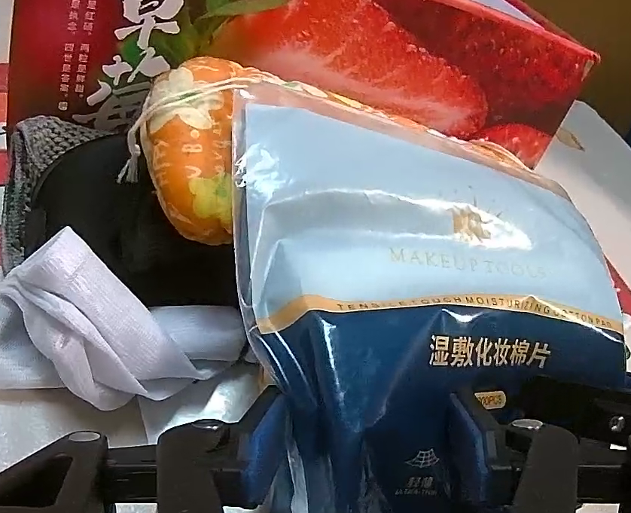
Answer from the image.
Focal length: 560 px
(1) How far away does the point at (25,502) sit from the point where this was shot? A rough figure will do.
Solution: 83 millimeters
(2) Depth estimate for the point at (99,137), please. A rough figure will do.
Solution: 238 millimeters
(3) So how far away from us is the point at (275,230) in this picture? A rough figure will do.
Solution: 167 millimeters
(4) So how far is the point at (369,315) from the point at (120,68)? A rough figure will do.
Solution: 169 millimeters
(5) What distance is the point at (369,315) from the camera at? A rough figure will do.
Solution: 155 millimeters
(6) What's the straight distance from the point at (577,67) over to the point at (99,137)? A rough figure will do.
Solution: 269 millimeters
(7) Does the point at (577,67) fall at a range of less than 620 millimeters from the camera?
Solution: Yes
